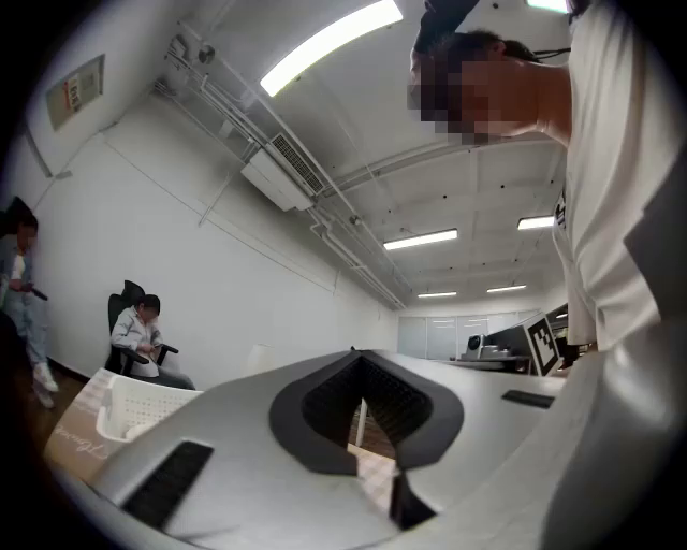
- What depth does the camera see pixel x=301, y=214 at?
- 2.6 metres
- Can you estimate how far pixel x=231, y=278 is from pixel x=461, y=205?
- 3.5 metres
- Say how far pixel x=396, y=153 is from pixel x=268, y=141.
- 1.5 metres
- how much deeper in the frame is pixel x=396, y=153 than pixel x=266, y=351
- 1.1 metres
